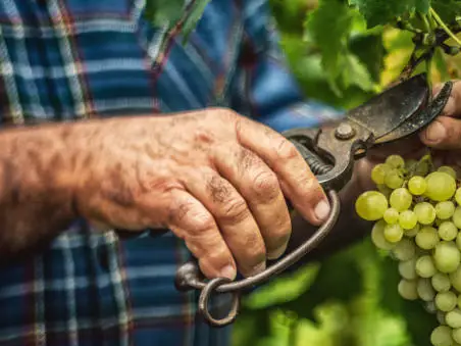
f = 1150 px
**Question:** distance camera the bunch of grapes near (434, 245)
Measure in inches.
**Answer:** 28.0

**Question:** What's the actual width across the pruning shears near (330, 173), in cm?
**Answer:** 5.1

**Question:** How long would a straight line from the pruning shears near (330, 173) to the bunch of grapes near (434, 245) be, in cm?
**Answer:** 7.8

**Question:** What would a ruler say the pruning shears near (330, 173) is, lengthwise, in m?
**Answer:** 0.207

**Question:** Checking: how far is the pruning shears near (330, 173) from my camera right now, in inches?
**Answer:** 28.2

